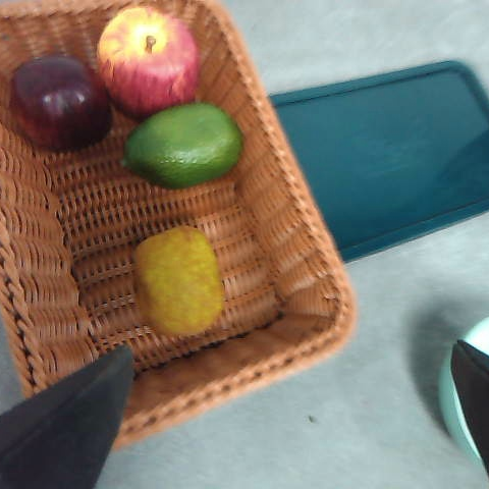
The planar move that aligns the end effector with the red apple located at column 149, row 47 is 99 millimeters left and 86 millimeters up.
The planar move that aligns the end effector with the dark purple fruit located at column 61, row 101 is 150 millimeters left and 53 millimeters up.
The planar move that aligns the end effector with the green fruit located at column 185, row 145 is 75 millimeters left and 24 millimeters up.
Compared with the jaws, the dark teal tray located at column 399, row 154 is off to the right.
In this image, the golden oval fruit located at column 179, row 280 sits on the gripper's left.
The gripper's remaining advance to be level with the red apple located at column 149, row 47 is 236 millimeters.
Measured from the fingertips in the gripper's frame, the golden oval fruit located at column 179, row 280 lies 72 millimeters left, 50 millimeters down and 155 millimeters forward.
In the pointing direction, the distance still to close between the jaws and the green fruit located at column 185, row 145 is 215 millimeters.
